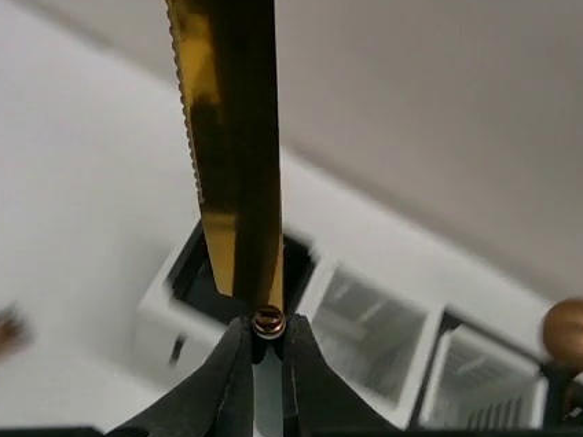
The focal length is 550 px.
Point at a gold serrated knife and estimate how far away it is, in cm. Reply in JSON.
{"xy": [215, 76], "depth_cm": 7.7}
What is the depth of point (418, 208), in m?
0.575
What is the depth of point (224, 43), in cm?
7.4
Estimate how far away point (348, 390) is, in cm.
9.3
